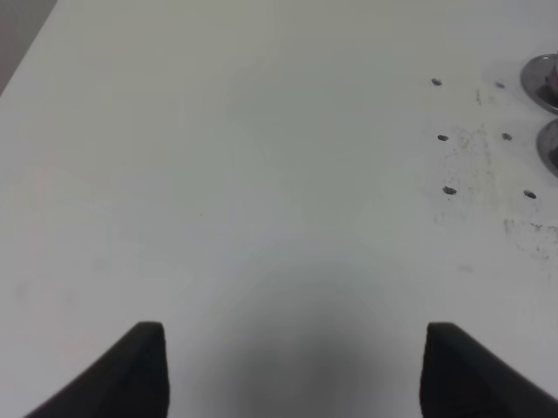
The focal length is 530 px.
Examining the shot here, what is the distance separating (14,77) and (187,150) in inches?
7.53

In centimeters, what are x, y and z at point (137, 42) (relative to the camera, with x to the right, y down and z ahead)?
(-15.1, -17.5, 54.8)

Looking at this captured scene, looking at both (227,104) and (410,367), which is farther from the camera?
(227,104)

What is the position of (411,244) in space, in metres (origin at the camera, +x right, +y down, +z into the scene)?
(0.102, 0.025, 0.422)

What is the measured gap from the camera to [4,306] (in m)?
0.369

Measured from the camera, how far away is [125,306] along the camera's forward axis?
1.226ft

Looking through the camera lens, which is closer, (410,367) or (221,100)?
(410,367)

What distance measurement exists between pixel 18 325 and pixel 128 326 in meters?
0.073

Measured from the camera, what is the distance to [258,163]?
461mm

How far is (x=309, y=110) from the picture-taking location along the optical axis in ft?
1.654

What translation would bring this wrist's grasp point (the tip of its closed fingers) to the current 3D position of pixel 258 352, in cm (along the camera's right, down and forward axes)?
(-2.1, 6.5, 23.7)

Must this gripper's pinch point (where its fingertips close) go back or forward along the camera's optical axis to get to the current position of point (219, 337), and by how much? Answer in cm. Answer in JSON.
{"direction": "forward", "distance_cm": 24.2}

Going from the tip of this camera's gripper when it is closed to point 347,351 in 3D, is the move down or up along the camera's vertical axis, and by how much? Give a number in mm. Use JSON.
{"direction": "down", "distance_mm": 66}

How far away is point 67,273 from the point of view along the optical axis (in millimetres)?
387

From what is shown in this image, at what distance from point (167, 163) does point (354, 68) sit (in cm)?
22.1

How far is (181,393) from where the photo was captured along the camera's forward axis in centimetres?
11.0

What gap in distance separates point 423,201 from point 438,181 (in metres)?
0.028

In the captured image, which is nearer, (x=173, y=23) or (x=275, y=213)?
(x=275, y=213)

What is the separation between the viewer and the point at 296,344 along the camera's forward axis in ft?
1.202

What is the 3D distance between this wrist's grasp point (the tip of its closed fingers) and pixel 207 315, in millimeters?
260

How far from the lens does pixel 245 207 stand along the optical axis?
1.417 feet

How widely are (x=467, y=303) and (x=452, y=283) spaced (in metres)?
0.018

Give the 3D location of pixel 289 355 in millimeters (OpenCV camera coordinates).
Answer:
(4, 98, 361)

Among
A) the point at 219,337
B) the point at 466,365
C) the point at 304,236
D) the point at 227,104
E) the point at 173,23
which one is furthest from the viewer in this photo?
the point at 173,23

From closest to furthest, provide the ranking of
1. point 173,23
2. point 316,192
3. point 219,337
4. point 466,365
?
point 466,365 → point 219,337 → point 316,192 → point 173,23

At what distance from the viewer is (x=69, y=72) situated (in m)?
0.515

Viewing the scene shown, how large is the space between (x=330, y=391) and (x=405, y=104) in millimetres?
293
